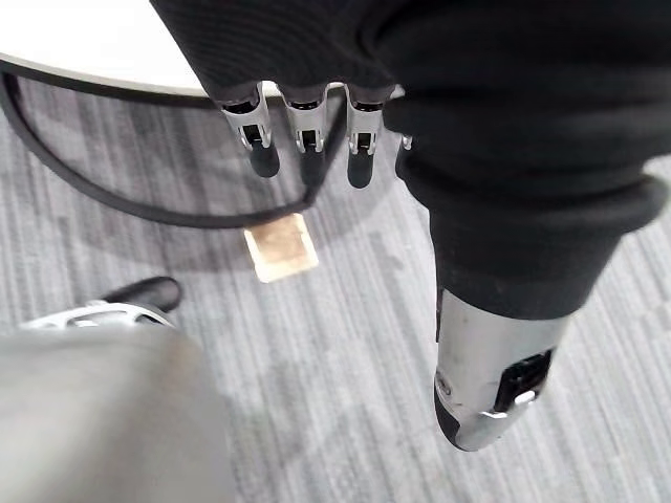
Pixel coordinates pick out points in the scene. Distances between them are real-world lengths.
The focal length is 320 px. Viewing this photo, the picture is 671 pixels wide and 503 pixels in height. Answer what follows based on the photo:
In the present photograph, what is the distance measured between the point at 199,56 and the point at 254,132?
0.232 ft

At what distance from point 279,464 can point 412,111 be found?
628mm

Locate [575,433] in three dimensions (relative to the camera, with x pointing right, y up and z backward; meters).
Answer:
(0.496, -0.371, -0.678)

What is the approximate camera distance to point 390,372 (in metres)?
0.615

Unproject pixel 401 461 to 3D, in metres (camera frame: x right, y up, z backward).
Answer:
(0.106, -0.379, -0.597)

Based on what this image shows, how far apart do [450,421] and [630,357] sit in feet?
3.060

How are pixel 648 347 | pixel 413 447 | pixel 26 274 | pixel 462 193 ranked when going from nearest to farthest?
pixel 462 193 < pixel 26 274 < pixel 413 447 < pixel 648 347

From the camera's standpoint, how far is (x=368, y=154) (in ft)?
0.585

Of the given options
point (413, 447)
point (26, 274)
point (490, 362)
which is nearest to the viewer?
point (490, 362)

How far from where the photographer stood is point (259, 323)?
57.1cm

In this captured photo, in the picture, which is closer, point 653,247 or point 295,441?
point 295,441

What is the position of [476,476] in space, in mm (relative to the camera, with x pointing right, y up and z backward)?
(261, -427, -627)

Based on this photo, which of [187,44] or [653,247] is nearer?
[187,44]

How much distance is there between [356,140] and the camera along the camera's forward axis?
0.168m

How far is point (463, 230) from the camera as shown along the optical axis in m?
0.066

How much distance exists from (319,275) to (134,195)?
1.121 feet

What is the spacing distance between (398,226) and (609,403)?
63.1 centimetres

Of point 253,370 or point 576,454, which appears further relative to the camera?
point 576,454

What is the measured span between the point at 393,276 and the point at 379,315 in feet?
0.288

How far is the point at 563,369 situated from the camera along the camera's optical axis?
2.249ft

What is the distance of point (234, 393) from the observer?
0.542 m

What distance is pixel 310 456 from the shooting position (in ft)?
1.829

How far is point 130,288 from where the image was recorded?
493 mm
